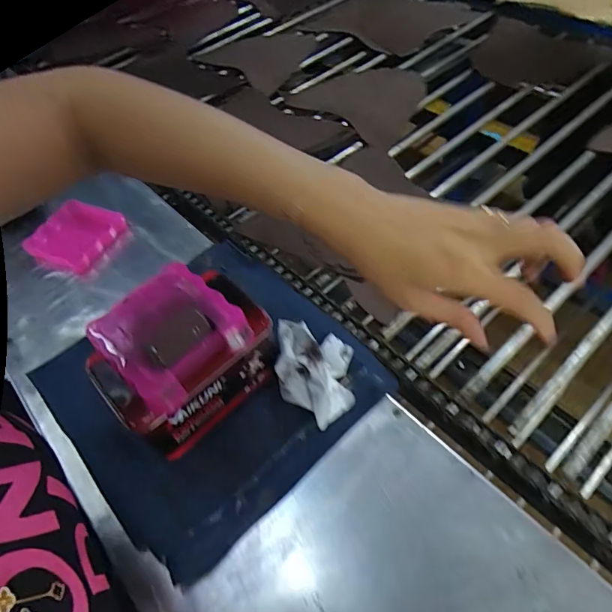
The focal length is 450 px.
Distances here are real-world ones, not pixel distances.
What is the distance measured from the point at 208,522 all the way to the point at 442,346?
309 mm

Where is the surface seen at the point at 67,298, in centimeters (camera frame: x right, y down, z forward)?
(-31.8, -1.1, 60.6)

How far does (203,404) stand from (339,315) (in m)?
0.212

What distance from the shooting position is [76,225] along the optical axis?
0.666m

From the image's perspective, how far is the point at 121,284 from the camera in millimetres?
591

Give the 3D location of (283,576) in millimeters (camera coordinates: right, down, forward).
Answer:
(-20, 236, 396)

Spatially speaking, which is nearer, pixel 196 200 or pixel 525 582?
pixel 525 582

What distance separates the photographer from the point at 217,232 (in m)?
0.672

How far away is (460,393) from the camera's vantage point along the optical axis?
0.506 m

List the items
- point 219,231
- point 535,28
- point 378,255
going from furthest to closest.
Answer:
point 535,28
point 219,231
point 378,255

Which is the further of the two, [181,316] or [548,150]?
[548,150]

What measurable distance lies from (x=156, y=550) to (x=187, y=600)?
49 mm

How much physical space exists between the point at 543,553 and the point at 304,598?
20.6 cm

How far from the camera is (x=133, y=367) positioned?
0.372 metres

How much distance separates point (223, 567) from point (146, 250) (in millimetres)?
412

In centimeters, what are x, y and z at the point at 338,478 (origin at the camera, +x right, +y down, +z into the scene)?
(3.1, 16.5, 43.3)

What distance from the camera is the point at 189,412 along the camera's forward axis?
42.2 centimetres

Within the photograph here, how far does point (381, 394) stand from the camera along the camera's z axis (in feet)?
1.580

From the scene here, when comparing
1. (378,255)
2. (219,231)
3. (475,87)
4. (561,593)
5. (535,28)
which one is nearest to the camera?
(378,255)

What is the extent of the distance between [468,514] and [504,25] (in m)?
0.939

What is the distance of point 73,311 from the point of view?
1.893 feet

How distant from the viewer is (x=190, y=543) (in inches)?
15.86
